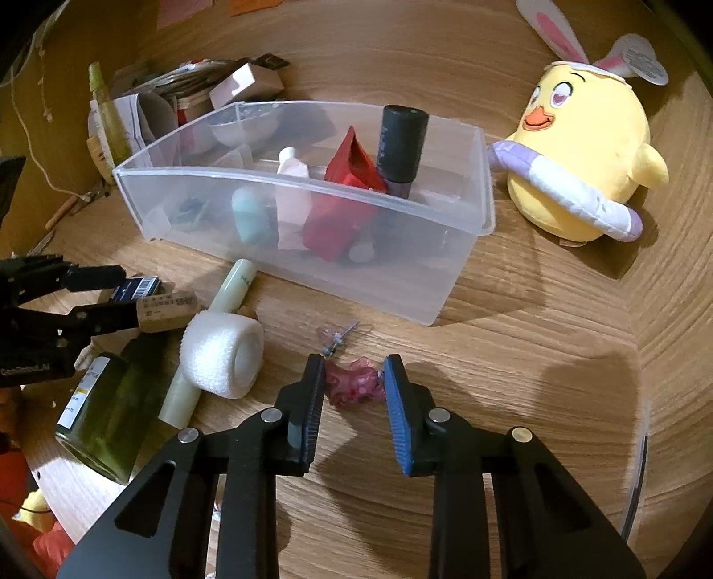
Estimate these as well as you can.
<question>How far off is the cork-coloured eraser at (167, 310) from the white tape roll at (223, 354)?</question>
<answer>0.062 meters</answer>
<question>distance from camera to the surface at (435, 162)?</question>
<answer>0.219 meters</answer>
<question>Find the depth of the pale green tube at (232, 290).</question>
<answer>0.148 meters</answer>
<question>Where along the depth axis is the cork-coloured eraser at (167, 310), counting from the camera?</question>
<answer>0.131 meters</answer>
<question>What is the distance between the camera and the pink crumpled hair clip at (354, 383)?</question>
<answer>0.124 meters</answer>
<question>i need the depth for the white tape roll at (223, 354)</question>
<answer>0.101 meters</answer>
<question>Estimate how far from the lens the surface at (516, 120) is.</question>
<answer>0.235 meters</answer>
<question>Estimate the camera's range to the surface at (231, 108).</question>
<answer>0.225 meters</answer>
